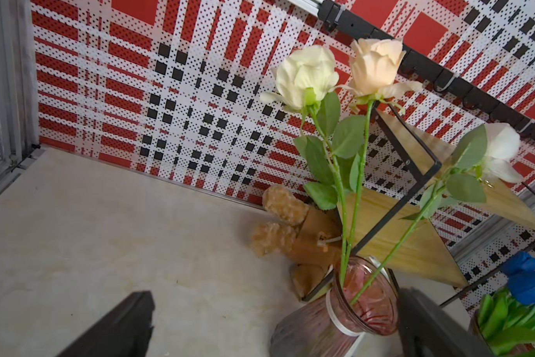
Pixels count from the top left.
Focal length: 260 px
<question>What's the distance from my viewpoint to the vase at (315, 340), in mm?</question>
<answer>Estimated at 370 mm.</answer>
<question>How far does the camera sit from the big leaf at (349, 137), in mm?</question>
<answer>258 mm.</answer>
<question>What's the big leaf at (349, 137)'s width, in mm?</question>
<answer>roughly 30 mm</answer>
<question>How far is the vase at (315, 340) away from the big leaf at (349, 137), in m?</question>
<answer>They're about 0.284 m apart.</answer>
